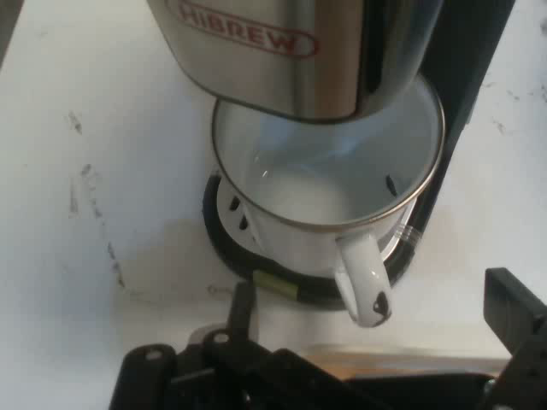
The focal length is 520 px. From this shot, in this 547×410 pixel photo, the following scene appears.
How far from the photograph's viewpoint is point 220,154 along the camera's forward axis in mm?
189

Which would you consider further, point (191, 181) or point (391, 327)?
point (191, 181)

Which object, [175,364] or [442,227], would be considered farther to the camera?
[442,227]

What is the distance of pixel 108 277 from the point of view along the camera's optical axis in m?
0.272

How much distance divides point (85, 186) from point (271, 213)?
15.9 cm

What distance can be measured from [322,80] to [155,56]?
235 mm

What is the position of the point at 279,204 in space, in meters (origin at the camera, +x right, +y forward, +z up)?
(0.003, 0.268, 0.000)

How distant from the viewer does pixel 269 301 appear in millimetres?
264

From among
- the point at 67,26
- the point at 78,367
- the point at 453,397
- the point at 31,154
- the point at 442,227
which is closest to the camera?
the point at 453,397

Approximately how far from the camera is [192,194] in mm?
289

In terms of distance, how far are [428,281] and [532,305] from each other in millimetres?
125

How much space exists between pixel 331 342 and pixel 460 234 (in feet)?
0.295

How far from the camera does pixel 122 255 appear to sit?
0.906 feet

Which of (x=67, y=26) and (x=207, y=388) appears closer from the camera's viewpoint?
(x=207, y=388)

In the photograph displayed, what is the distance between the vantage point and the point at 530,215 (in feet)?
0.912

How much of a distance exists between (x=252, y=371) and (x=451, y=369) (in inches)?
6.58

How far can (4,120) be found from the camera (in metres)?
0.314

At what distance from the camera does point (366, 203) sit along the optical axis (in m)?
0.264

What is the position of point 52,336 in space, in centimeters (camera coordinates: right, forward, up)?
(-11.1, 26.1, -6.6)

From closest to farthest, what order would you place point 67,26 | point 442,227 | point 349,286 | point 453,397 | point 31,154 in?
1. point 453,397
2. point 349,286
3. point 442,227
4. point 31,154
5. point 67,26

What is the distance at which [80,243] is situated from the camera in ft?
0.919

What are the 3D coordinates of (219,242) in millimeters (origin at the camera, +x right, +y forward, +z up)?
(-27, 257, -19)
